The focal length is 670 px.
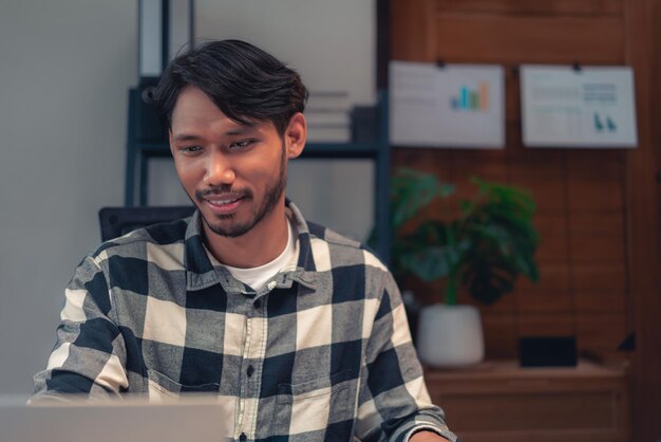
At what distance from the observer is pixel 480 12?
209 centimetres

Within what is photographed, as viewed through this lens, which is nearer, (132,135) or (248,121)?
(248,121)

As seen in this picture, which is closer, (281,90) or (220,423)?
(220,423)

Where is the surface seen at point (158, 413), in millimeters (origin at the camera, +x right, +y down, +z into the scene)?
(-126, 141, 493)

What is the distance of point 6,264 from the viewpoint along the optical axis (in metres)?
1.87

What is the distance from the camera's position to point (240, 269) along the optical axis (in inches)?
43.7

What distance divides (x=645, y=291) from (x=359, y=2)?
4.13 feet

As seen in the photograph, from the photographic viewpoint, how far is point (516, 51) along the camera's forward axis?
210 cm

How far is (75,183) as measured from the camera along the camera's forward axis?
1.90 m

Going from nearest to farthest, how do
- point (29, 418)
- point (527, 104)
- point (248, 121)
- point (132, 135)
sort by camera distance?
1. point (29, 418)
2. point (248, 121)
3. point (132, 135)
4. point (527, 104)

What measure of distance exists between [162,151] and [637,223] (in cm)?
146

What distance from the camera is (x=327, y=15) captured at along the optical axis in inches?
77.8

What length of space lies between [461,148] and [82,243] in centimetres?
116

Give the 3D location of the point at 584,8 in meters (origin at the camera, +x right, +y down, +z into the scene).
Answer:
(0.80, -0.67, 2.12)

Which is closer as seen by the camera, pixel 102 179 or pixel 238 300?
pixel 238 300

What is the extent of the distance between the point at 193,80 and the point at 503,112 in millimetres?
1303

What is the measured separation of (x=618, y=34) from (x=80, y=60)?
64.6 inches

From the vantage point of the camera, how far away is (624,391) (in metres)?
1.81

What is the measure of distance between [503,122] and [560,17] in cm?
39

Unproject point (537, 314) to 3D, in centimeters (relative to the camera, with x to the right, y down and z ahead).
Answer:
(64, 29, 209)

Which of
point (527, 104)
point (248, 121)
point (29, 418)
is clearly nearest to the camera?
point (29, 418)

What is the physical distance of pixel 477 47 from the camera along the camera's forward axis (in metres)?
2.09

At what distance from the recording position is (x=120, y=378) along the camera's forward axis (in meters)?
0.96
